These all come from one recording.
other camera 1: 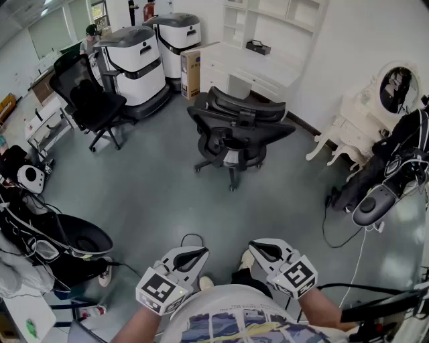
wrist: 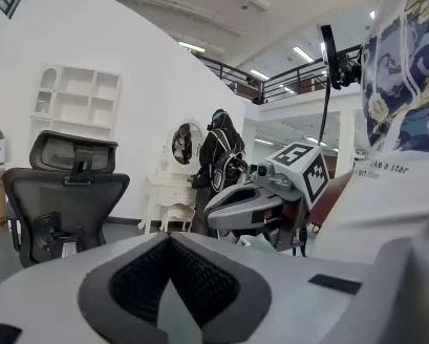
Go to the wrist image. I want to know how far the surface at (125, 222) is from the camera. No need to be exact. The surface at (125, 222) sits about 1.9 meters away.
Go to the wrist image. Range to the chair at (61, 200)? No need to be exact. Maybe 0.5 meters.
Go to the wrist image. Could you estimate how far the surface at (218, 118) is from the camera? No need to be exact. Roughly 1.6 meters from the viewpoint.
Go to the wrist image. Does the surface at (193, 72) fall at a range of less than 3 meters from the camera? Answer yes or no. yes
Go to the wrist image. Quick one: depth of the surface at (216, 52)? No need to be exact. About 5.1 meters.
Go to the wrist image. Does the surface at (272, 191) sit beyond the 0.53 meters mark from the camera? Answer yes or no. no
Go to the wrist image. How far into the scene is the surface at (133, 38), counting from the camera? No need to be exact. 1.5 meters from the camera.
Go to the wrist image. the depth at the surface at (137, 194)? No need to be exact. Somewhere near 1.9 meters.
